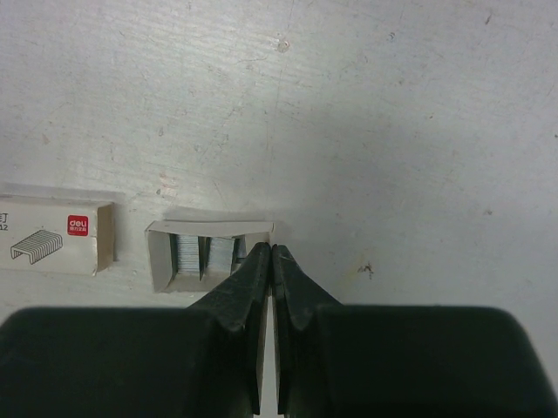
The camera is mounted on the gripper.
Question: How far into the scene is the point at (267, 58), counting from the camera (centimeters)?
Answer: 13.8 cm

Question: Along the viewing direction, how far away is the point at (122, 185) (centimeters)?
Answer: 15.3 cm

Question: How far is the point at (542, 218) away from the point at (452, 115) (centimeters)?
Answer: 6.6 cm

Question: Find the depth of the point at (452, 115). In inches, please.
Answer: 5.6 in

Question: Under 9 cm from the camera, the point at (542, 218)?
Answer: No

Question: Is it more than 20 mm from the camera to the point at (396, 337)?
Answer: Yes

